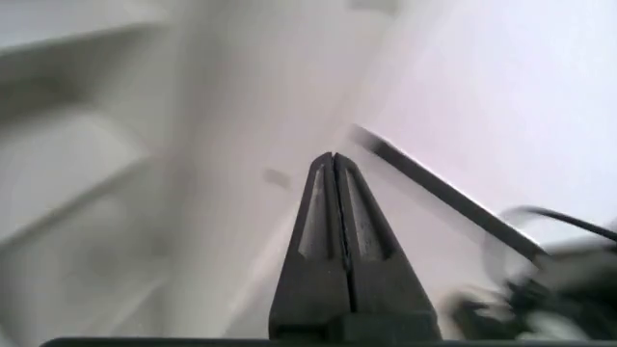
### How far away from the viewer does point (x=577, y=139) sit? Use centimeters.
Point (x=577, y=139) sits about 51.5 centimeters away.

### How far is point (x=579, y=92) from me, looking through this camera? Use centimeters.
Depth: 48.3 centimeters.

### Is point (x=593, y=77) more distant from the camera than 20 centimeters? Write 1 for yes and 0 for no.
1

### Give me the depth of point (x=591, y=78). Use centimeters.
47.5 centimeters.

